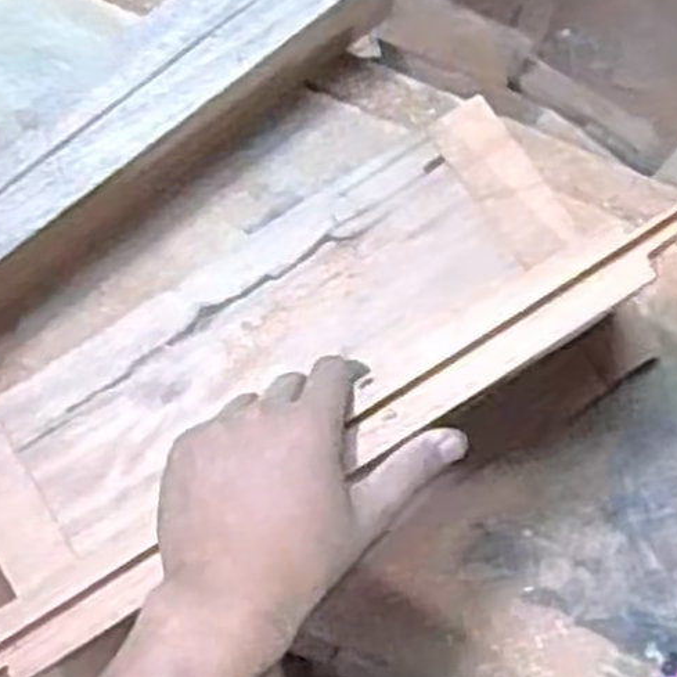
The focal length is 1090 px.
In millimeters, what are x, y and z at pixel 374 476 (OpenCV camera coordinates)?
(16, 63, 503)

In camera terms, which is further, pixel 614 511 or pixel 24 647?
pixel 614 511

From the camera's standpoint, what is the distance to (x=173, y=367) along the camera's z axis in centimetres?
73.6

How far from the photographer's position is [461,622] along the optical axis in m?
0.755

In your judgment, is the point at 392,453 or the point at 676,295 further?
the point at 676,295

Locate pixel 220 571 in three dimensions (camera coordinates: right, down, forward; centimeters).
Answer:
(-4.9, 9.7, 45.6)

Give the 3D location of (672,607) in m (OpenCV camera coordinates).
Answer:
(0.223, 0.180, 0.765)

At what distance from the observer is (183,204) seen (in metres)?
0.802

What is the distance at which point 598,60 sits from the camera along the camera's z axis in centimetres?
177.2

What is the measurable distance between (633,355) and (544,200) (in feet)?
0.415

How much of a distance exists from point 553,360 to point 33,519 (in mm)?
378

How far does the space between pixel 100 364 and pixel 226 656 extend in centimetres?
35.5

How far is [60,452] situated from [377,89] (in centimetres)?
35.7

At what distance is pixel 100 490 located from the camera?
0.740m

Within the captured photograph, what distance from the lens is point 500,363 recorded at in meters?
0.532

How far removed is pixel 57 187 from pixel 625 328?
410 mm

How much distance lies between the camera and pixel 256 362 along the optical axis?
740 mm

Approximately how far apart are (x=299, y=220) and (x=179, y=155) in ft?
0.347

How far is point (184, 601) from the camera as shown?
45.0cm

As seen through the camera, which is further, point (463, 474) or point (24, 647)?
point (463, 474)

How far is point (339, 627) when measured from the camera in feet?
2.549
